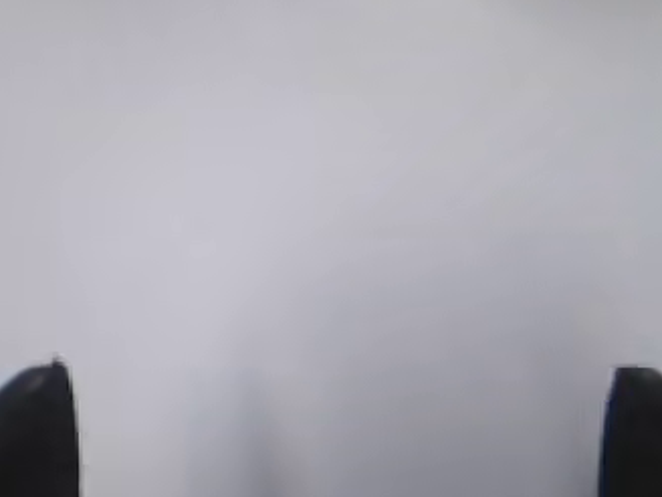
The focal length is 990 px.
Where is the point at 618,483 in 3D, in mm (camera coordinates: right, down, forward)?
(33, 26, 115)

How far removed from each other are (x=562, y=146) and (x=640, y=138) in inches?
0.78

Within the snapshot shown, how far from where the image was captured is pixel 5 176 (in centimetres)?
25.8

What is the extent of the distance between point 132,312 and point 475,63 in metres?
0.11

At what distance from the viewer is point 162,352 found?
0.809 feet

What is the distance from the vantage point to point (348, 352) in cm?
24.4

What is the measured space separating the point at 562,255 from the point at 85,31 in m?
0.14

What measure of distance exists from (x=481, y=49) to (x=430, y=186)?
0.04m

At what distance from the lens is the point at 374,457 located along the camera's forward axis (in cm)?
24.0

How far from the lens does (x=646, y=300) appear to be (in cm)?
24.3

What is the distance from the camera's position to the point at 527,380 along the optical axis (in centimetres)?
24.1

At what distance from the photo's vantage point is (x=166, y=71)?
10.30 inches

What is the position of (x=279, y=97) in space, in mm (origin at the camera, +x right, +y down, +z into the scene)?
(-14, -40, 259)

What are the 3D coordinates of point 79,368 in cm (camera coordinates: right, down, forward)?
(-6.2, 2.9, 24.7)

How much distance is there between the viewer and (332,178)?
253 mm

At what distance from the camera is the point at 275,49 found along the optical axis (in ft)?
0.86

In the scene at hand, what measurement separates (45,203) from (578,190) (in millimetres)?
136

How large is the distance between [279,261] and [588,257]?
0.08 m
